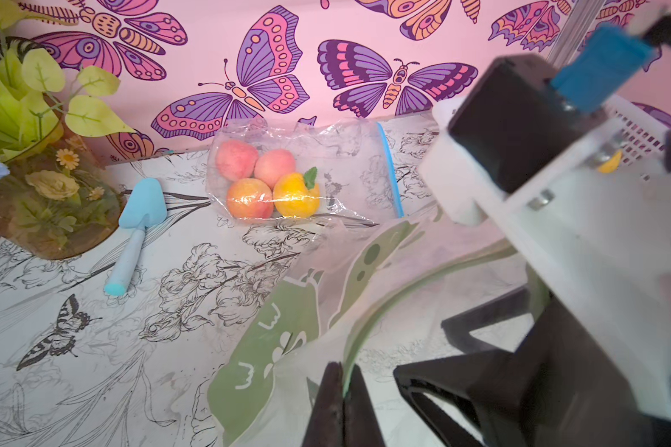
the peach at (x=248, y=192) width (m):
0.07
